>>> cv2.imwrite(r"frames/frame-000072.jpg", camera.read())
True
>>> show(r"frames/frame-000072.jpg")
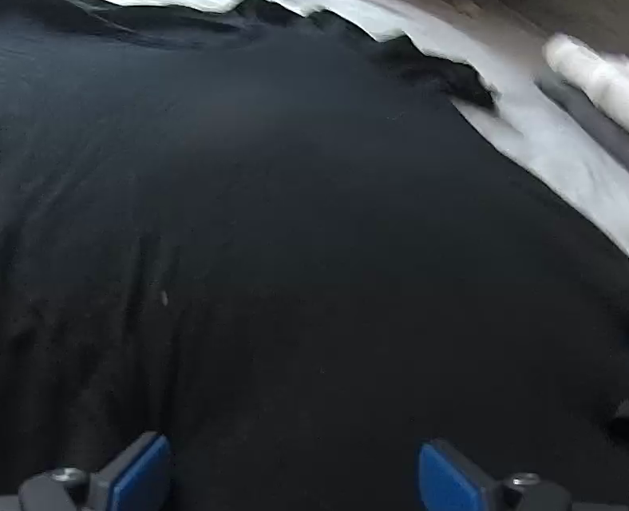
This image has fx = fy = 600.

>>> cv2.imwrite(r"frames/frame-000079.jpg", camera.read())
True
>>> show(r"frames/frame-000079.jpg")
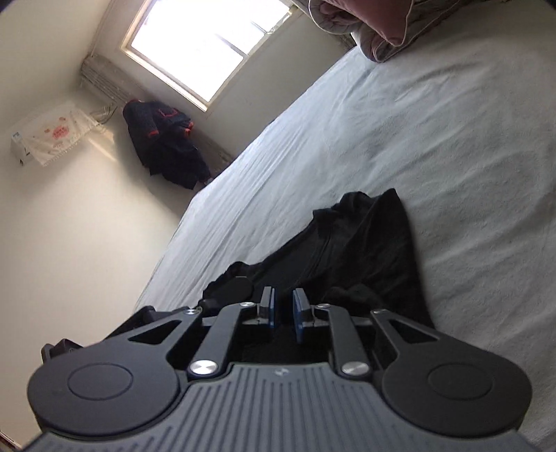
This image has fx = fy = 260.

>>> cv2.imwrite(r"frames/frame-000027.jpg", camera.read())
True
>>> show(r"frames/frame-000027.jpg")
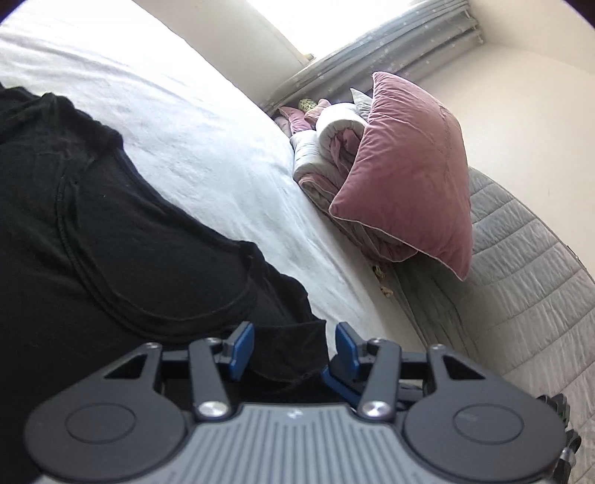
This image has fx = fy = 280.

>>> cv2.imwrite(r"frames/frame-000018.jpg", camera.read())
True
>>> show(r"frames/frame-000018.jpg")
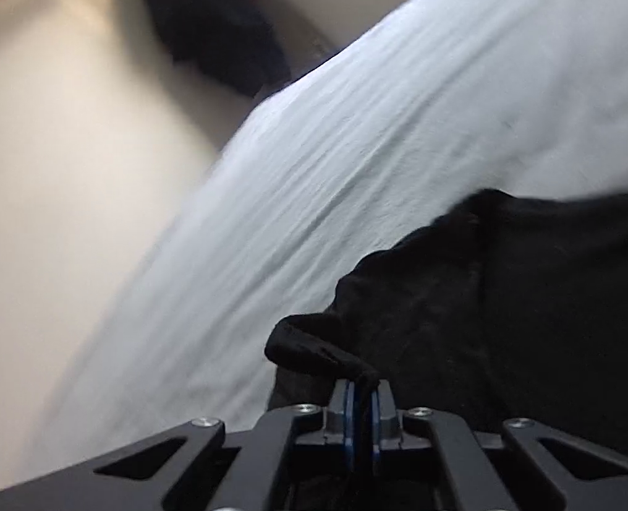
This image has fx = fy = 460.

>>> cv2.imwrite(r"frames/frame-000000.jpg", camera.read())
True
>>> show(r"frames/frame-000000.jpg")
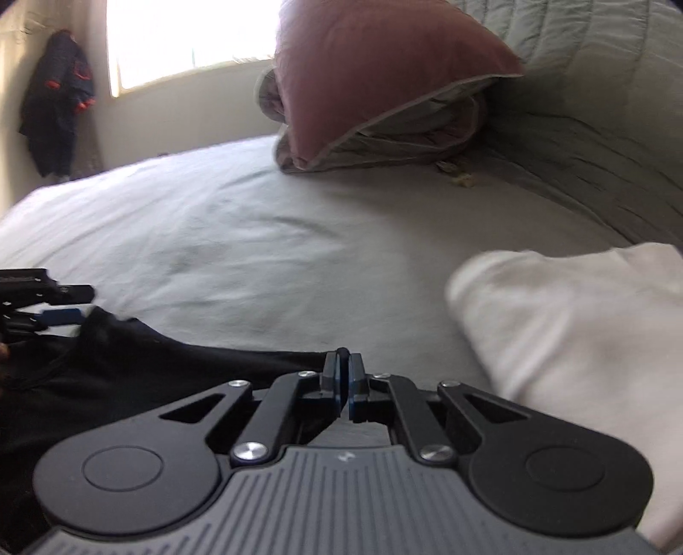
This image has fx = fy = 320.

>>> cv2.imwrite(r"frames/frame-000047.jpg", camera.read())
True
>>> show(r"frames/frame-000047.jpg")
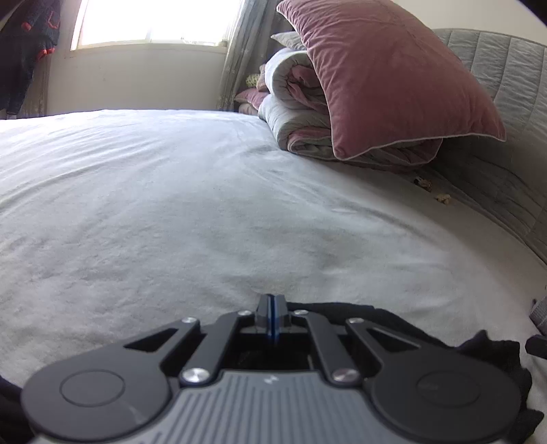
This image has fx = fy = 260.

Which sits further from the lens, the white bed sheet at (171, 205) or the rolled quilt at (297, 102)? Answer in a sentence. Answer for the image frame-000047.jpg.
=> Comparing the rolled quilt at (297, 102) with the white bed sheet at (171, 205), the object at greater depth is the rolled quilt.
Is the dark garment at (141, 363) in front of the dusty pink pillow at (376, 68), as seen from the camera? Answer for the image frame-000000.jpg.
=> Yes
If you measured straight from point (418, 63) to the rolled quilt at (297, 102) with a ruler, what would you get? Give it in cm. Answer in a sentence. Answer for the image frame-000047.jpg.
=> The straight-line distance between point (418, 63) and the rolled quilt at (297, 102) is 30.8cm.
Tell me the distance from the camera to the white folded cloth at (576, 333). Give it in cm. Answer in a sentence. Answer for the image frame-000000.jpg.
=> Along the camera's viewing axis, the white folded cloth at (576, 333) is 11.0cm out.
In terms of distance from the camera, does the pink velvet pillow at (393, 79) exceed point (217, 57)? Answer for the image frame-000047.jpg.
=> No
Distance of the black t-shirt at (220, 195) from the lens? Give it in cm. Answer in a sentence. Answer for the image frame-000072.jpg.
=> Looking through the camera, the black t-shirt at (220, 195) is about 24.3cm away.
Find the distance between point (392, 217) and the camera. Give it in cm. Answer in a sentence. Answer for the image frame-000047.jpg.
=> Measured from the camera, point (392, 217) is 33.1cm away.
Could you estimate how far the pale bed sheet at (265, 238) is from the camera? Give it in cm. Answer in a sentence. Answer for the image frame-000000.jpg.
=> The estimated depth of the pale bed sheet at (265, 238) from the camera is 37.1cm.
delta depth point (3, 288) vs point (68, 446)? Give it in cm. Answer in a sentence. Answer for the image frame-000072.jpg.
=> Compared with point (68, 446), point (3, 288) is farther from the lens by 3.4cm.
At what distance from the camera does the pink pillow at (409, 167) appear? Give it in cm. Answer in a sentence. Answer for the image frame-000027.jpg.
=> In camera coordinates, the pink pillow at (409, 167) has a depth of 59.6cm.
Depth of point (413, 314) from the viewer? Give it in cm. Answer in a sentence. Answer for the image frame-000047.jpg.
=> Point (413, 314) lies at roughly 17.8cm from the camera.
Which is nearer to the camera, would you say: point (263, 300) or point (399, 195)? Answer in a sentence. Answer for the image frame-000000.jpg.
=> In the depth comparison of point (263, 300) and point (399, 195), the closer one is point (263, 300).
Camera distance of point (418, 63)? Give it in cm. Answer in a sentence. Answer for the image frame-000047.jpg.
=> The depth of point (418, 63) is 33.4cm.
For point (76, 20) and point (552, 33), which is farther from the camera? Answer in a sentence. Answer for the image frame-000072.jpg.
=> Between point (76, 20) and point (552, 33), the more distant from the lens is point (552, 33).
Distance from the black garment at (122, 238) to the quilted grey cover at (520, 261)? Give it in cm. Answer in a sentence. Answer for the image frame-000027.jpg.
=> The distance of the quilted grey cover at (520, 261) from the black garment at (122, 238) is about 103.2cm.
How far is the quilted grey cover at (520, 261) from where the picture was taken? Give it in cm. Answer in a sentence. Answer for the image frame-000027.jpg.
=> The quilted grey cover at (520, 261) sits 70.9cm from the camera.
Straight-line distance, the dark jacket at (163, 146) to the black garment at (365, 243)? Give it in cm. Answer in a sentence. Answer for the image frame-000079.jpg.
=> Between the dark jacket at (163, 146) and the black garment at (365, 243), the distance is 241.5cm.
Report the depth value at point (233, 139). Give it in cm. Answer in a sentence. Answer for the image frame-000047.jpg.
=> The camera sees point (233, 139) at a depth of 56.6cm.
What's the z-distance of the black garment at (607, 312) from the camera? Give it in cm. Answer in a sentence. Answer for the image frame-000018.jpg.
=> The camera sees the black garment at (607, 312) at a depth of 12.2cm.
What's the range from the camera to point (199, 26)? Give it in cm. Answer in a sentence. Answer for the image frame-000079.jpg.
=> Measured from the camera, point (199, 26) is 179.5cm away.
